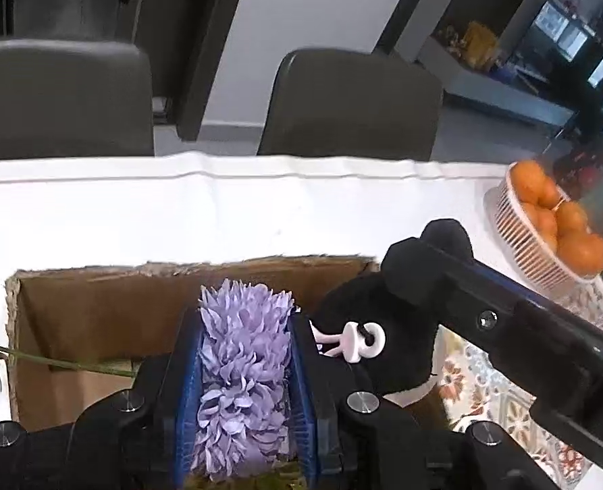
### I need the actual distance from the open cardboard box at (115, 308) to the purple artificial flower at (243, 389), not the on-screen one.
16.0 centimetres

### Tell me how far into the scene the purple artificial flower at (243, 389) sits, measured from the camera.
10.1 centimetres

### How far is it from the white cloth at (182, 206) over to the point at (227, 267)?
22.6 centimetres

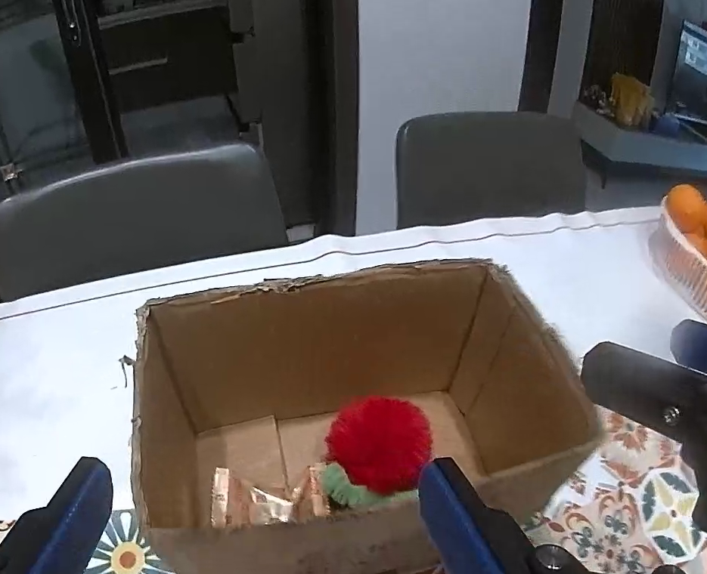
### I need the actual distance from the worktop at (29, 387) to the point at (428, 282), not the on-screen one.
38.9 centimetres

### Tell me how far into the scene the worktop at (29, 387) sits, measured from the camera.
37.5 centimetres

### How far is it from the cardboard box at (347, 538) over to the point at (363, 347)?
15.3 centimetres

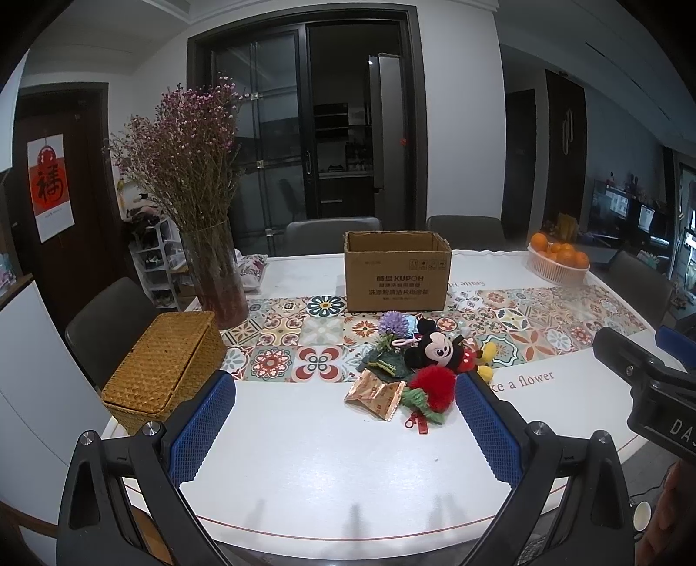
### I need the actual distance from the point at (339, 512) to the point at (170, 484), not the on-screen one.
30.2 centimetres

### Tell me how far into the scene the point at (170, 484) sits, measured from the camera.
4.6 centimetres

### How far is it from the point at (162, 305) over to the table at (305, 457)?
201.7 centimetres

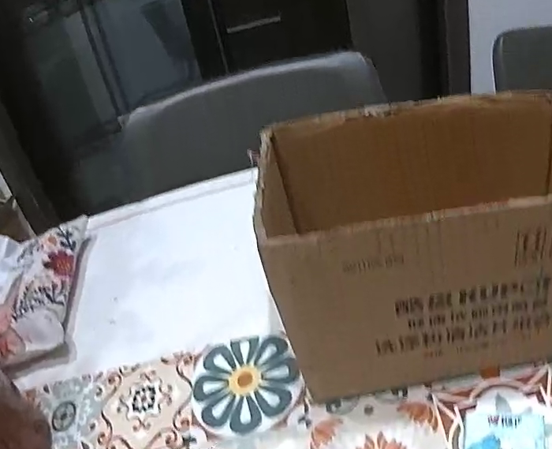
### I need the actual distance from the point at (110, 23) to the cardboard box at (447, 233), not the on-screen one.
147.3 centimetres

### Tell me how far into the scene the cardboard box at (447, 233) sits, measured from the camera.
23.8 centimetres

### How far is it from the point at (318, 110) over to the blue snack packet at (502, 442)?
49.7 centimetres

